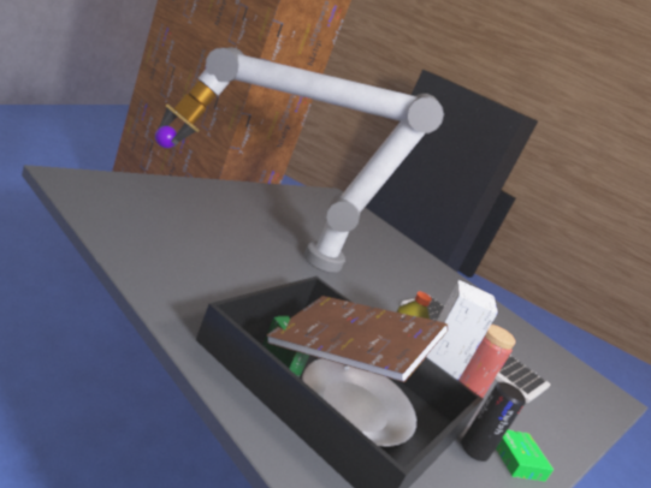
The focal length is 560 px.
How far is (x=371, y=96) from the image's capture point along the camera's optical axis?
4.077 ft

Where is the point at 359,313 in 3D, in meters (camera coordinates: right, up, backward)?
(0.058, -0.119, -0.962)

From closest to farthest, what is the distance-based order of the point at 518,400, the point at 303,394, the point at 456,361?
the point at 303,394, the point at 518,400, the point at 456,361

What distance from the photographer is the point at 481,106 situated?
8.901 ft

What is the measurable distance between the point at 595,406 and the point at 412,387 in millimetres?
527

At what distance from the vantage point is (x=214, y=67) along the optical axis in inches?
51.06

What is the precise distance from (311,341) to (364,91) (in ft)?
2.062

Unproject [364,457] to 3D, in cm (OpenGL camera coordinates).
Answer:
(5.2, -29.0, -76.0)

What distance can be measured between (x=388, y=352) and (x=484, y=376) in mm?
317

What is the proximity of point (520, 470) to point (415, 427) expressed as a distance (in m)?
0.184

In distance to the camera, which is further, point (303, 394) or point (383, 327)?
point (383, 327)

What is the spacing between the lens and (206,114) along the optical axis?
1.944 metres

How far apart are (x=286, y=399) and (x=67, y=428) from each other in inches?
36.33

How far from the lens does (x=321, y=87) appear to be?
1263mm

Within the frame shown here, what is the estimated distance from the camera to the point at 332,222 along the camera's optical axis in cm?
132.3

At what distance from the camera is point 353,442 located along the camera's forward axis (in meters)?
0.768

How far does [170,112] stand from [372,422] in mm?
869

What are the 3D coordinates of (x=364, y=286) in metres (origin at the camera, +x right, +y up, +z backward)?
(0.095, -0.105, -1.376)

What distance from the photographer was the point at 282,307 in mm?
1087

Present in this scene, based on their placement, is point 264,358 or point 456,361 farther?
point 456,361

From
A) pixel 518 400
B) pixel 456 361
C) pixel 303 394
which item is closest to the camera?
pixel 303 394

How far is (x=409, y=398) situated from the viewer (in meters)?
1.015

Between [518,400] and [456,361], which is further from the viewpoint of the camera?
[456,361]
